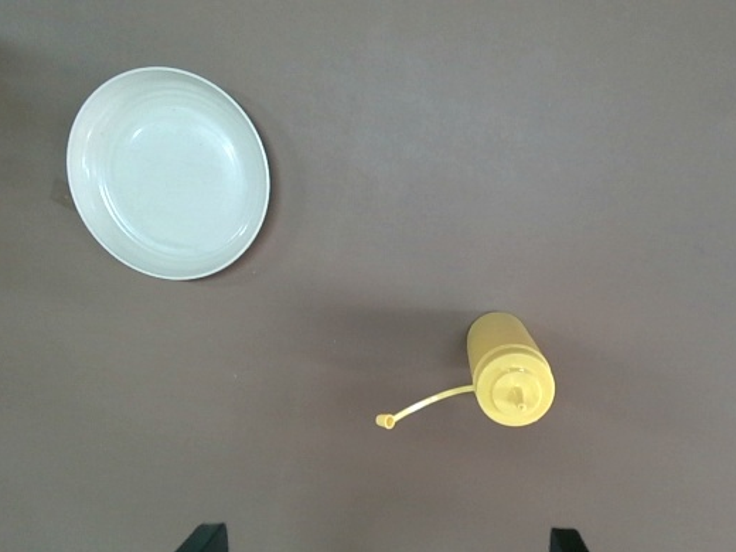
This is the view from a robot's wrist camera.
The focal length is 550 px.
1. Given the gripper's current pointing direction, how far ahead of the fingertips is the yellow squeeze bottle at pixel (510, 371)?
260 millimeters
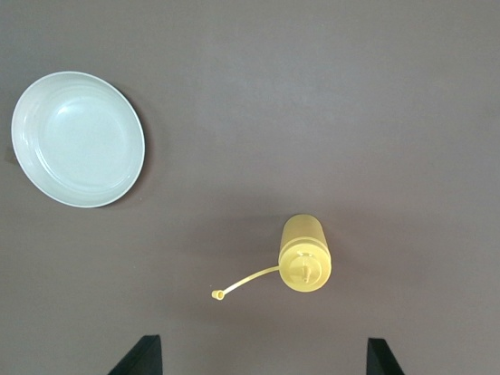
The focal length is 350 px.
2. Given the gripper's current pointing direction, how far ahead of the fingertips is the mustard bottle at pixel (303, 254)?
242 millimeters
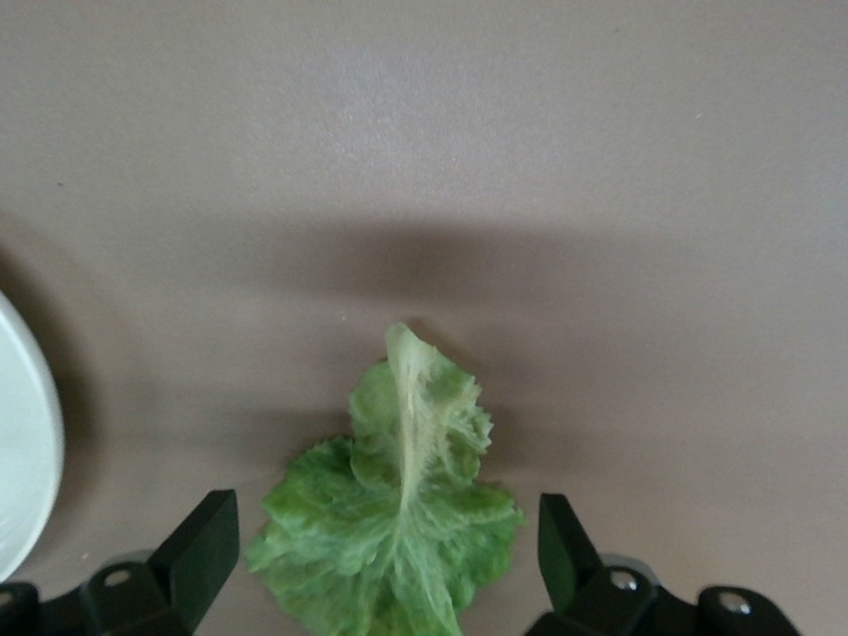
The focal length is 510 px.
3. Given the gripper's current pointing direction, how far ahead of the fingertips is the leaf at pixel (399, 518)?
59 millimeters
